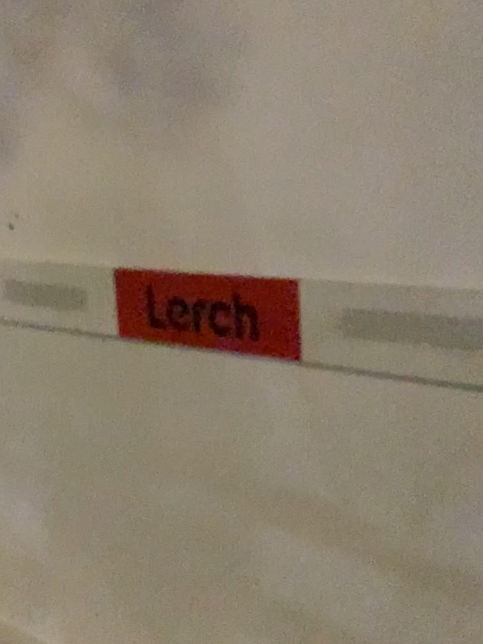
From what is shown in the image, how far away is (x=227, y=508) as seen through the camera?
2.06 metres

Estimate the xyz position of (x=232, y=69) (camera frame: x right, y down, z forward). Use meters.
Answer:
(-0.02, -0.46, 1.86)

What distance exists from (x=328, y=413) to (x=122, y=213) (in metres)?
0.63

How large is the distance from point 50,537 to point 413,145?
1.40 m

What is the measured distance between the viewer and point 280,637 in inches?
79.3

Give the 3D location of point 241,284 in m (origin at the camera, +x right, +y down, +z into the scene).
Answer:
(0.00, -0.07, 1.91)

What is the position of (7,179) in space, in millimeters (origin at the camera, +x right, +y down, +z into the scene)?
(-547, -335, 2379)

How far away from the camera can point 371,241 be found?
1717mm

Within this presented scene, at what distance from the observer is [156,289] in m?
2.07

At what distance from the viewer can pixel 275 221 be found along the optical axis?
6.06 feet

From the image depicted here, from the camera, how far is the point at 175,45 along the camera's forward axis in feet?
6.40

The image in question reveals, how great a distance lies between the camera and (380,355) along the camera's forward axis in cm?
173

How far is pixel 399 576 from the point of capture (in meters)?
1.79

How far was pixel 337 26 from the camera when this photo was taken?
5.56ft
